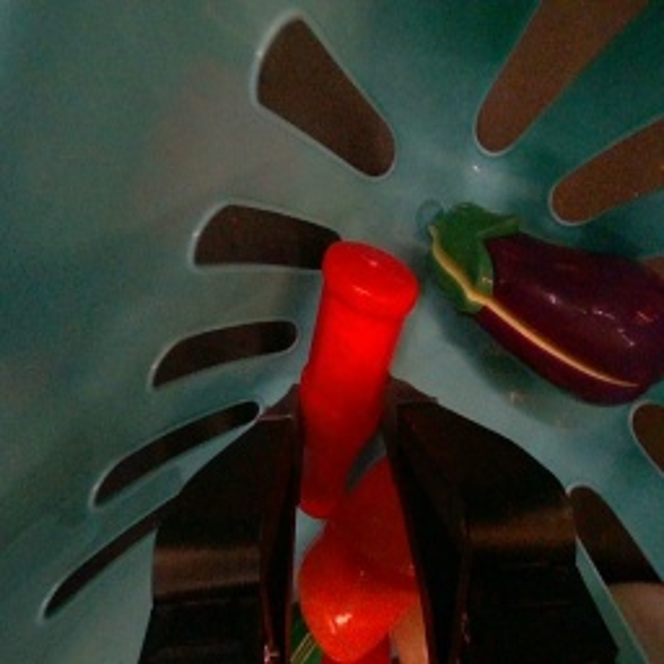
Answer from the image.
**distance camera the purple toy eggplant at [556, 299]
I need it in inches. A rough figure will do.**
About 5 in.

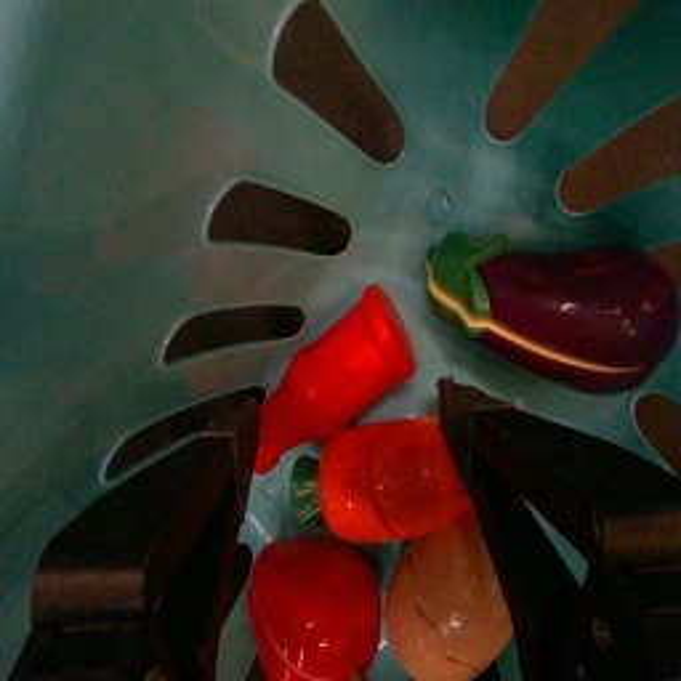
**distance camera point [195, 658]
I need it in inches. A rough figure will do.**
About 4 in.

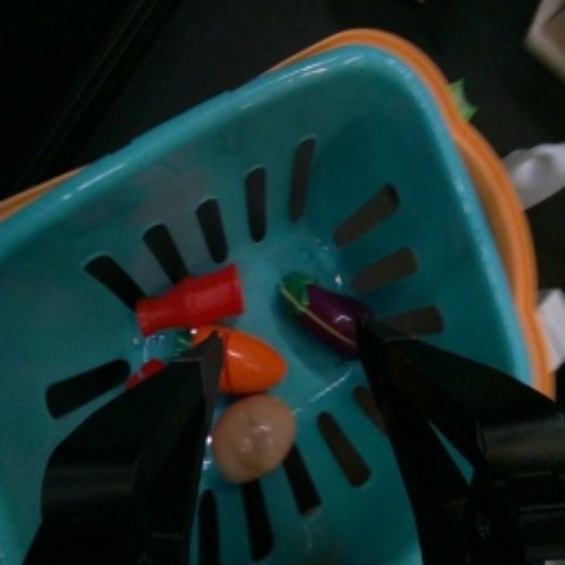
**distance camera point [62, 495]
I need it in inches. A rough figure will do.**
About 3 in.

